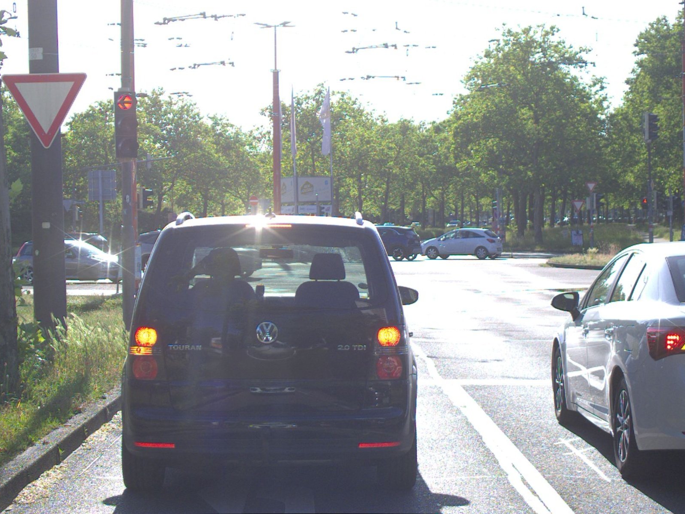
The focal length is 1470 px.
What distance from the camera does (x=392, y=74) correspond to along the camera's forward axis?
36.6m

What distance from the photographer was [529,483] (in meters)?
8.99

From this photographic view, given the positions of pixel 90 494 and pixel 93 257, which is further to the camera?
pixel 93 257

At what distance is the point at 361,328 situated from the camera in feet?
26.6

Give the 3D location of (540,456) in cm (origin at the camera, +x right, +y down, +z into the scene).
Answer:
(136, 136, 1014)

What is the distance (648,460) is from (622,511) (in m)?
0.65

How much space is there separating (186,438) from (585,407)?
423 centimetres

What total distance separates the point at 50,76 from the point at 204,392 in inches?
288

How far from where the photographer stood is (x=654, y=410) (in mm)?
8608

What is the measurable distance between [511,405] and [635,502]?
4.66 metres

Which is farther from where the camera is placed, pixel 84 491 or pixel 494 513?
pixel 84 491

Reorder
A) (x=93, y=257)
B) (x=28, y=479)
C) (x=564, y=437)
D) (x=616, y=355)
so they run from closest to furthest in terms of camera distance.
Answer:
(x=28, y=479), (x=616, y=355), (x=564, y=437), (x=93, y=257)

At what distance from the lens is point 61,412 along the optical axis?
443 inches

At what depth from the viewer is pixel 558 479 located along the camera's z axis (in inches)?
358

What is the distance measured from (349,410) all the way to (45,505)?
5.90ft

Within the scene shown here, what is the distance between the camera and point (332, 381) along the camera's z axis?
26.3ft

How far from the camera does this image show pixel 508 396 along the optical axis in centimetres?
1386

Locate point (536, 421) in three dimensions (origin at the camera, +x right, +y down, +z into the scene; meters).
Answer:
(1.58, 1.33, 12.01)

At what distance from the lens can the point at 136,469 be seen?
329 inches

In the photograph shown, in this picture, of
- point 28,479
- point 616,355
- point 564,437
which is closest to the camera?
point 28,479

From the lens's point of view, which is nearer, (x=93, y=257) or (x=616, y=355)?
(x=616, y=355)

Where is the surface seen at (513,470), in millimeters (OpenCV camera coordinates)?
(1067, 1327, 9201)

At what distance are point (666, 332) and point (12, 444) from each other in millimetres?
4255
